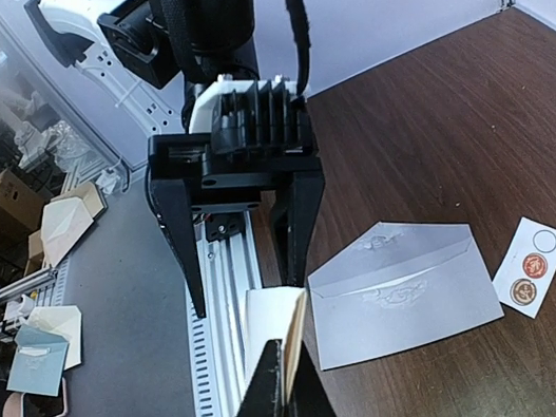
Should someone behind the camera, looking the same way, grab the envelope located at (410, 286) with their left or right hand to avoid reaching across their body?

right

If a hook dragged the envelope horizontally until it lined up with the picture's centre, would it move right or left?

left

